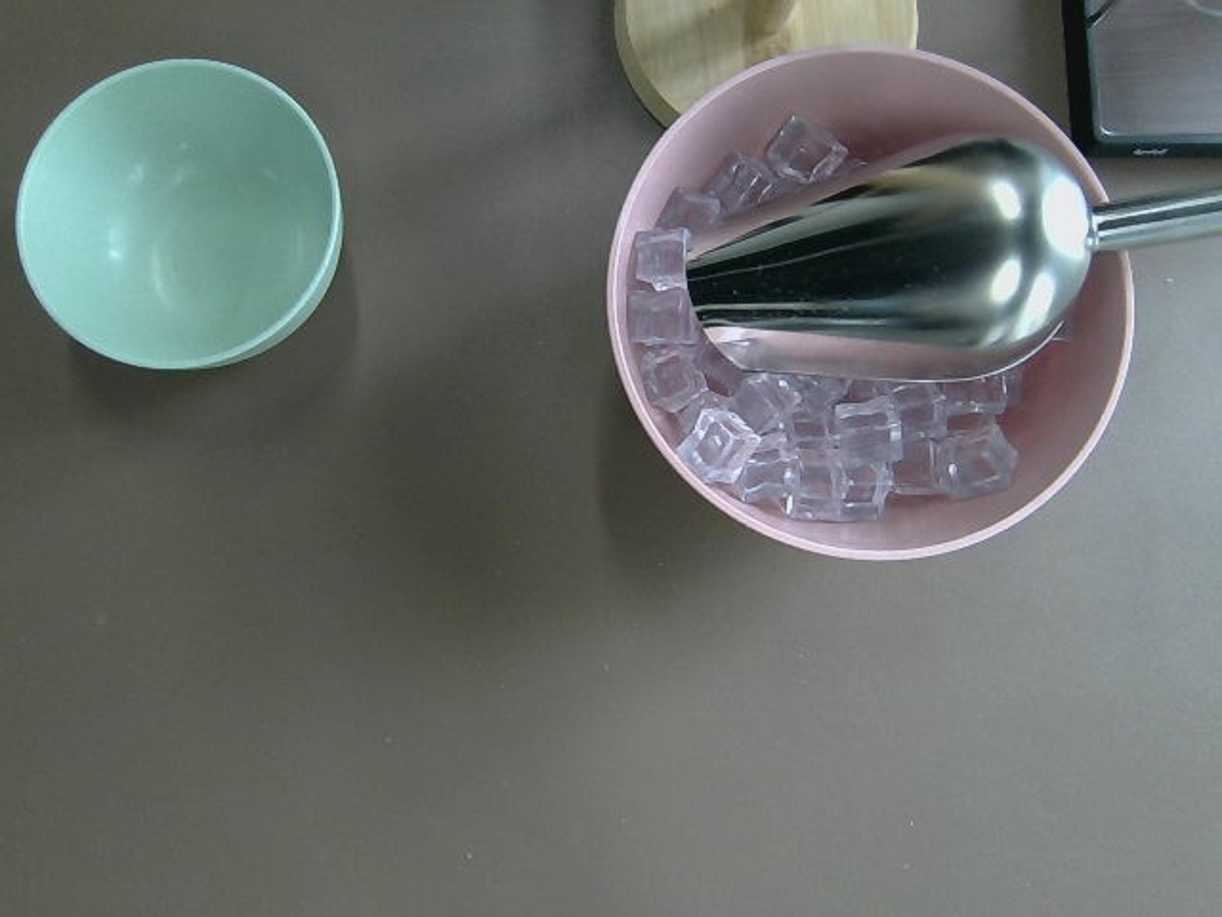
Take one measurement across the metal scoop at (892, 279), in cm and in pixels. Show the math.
Real size: about 16.9 cm
Endpoints: (710, 337), (1160, 196)
Apparent size = sqrt((1160 - 710)^2 + (337 - 196)^2) = 472 px
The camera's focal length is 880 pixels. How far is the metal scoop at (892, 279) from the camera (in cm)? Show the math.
Distance = focal length * real size / apparent size = 880 * 16.9 / 472 = 31.5 cm
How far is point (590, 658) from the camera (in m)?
0.407
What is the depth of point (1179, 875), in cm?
40.1
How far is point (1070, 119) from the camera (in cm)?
44.2
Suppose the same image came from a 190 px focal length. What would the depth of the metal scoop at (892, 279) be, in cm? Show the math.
Distance = focal length * real size / apparent size = 190 * 16.9 / 472 = 6.8 cm
